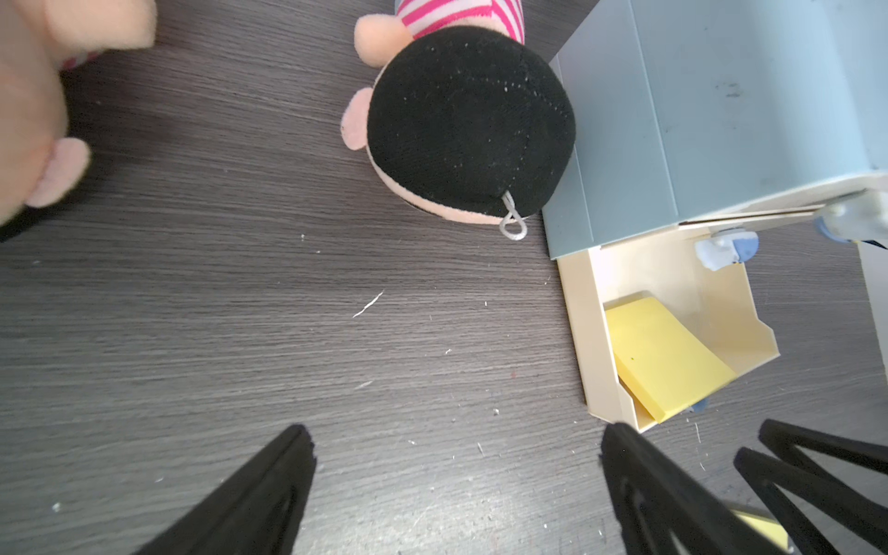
* **offset from gripper axis to the plush toy at (460,122):** 0 centimetres right, then 8 centimetres up.
* **the bottom drawer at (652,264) observed depth:** 29 centimetres.
* **the bottom drawer left/right from fingers:** 19 centimetres right.
